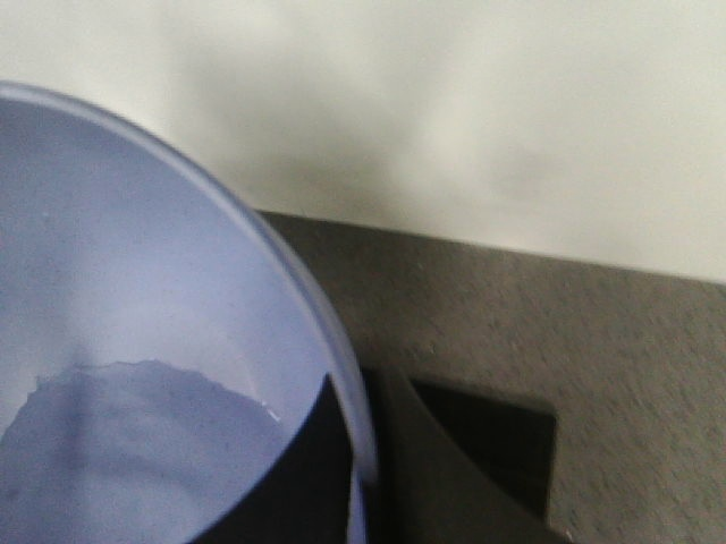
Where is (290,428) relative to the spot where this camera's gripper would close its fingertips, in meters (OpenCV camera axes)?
(-0.019, 0.009, 0.016)

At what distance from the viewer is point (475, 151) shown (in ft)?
1.093

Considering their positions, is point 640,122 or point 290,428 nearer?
point 290,428

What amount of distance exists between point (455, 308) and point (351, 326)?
0.073 meters

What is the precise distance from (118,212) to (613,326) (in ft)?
1.019

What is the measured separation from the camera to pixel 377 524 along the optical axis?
96 millimetres

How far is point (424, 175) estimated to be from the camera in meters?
0.361

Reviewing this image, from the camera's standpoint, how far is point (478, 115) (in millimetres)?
308

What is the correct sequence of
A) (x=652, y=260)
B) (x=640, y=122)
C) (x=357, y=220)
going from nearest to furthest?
(x=640, y=122) < (x=652, y=260) < (x=357, y=220)

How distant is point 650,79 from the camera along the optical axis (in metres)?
0.271

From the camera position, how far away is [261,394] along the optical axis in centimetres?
13.8

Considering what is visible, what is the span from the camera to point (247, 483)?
0.474 feet

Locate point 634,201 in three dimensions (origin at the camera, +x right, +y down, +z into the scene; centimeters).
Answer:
(16.5, -3.6, 34.6)

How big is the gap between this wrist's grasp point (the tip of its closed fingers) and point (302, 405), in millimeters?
18

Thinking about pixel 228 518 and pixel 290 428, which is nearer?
pixel 228 518

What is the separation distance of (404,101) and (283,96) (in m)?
0.072

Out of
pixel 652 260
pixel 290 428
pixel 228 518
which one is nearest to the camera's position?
pixel 228 518

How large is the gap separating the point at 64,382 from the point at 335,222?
0.946 ft

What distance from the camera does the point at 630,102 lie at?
11.17 inches

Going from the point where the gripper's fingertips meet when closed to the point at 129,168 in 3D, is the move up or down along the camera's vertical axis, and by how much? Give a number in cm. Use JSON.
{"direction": "up", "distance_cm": 5.2}

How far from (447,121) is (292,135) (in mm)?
100

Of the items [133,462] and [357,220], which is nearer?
[133,462]

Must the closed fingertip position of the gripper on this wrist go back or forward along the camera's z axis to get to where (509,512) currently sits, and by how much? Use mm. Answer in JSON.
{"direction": "back", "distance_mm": 51}

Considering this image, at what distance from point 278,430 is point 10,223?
3.27 inches

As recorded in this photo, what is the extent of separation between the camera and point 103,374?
0.510ft

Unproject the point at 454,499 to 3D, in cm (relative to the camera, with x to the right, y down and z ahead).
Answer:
(1.1, 3.0, 6.9)

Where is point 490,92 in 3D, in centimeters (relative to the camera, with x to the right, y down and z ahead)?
(6.5, -8.9, 29.4)
